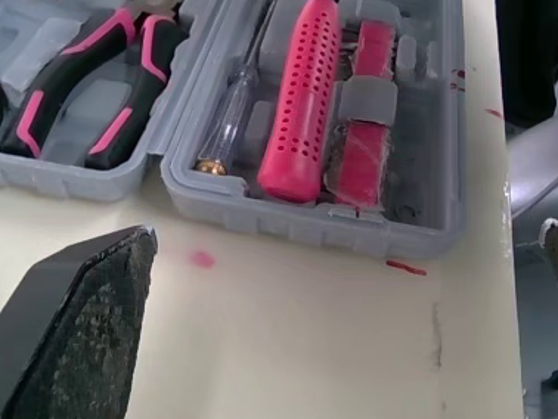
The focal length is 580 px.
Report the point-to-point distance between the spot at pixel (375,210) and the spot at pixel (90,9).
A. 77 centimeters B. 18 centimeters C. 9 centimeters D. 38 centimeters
B.
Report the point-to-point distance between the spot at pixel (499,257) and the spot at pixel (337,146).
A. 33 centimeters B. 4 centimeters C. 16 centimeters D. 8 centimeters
D.
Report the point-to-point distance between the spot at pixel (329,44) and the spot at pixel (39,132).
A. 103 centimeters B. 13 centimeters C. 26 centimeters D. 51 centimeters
B.
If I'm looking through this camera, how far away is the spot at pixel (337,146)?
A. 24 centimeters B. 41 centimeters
A.
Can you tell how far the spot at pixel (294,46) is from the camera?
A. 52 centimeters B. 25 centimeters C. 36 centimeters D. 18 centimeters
B.
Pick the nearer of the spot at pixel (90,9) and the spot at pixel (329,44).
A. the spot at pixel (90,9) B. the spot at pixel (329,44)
B.
